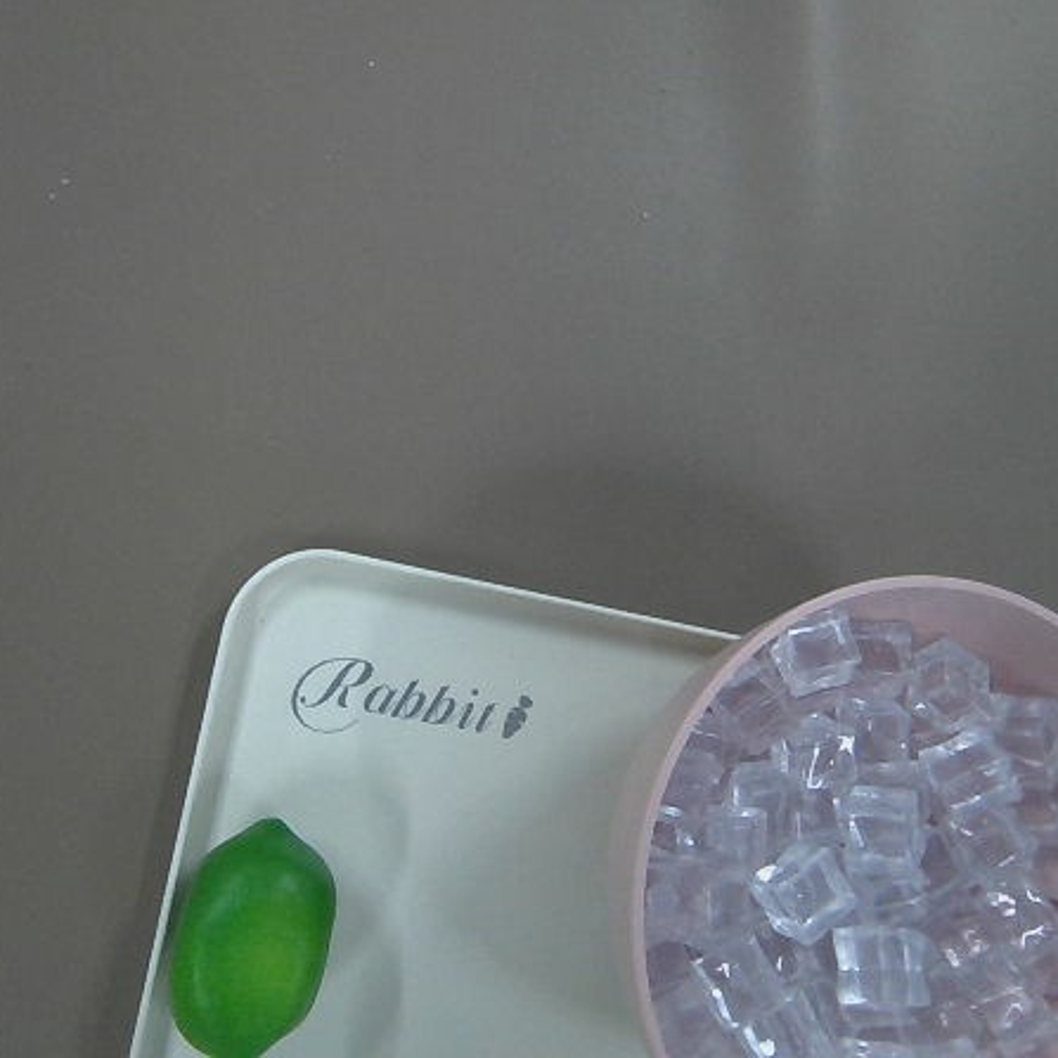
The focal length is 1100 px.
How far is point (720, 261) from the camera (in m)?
0.45
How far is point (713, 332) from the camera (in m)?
0.45
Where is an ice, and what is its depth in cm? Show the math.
Location: (805, 893)
Opposite edges: (778, 858), (835, 927)
Span in the image = √((835 - 778)² + (927 - 858)²) = 89 px
Actual span ≈ 3.0 cm
Distance from the camera = focal length · actual span / span in the image = 1100 · 3.0 / 89 = 37.1 cm
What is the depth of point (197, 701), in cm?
38.2
